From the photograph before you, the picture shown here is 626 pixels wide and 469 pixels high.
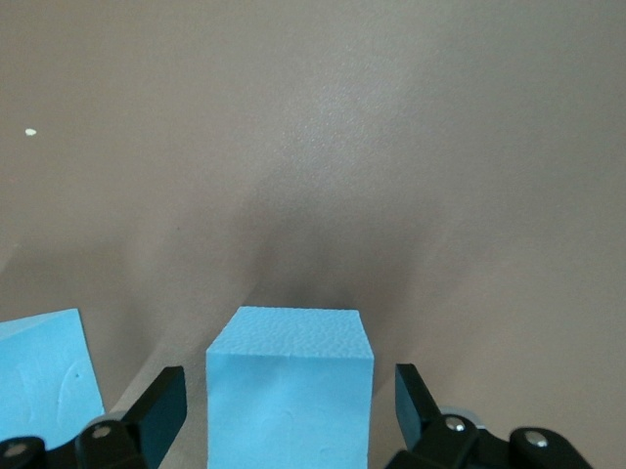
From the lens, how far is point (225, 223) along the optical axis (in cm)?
18.8

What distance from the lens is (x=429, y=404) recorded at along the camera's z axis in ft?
0.39

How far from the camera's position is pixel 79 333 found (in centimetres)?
19.1

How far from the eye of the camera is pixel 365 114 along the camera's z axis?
0.599ft

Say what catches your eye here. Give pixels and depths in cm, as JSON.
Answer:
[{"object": "light blue block", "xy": [290, 381], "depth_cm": 13.4}]

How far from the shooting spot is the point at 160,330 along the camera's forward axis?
193 mm

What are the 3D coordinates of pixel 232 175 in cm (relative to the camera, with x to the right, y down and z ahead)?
(-4.1, -3.0, 18.6)

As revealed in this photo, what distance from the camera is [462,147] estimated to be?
0.602 ft

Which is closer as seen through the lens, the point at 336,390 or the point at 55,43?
the point at 336,390

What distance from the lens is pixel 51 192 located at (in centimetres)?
18.7

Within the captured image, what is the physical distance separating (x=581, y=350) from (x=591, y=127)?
11.2 centimetres

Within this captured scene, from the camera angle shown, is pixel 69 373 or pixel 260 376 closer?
pixel 260 376

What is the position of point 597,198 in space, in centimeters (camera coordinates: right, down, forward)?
(13.9, -1.8, 18.5)

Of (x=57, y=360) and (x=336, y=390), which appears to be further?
(x=57, y=360)

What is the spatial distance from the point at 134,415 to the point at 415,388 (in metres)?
0.09

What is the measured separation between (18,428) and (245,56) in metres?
0.18

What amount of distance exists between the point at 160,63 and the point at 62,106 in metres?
0.05

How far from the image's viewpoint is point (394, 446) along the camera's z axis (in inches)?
7.75
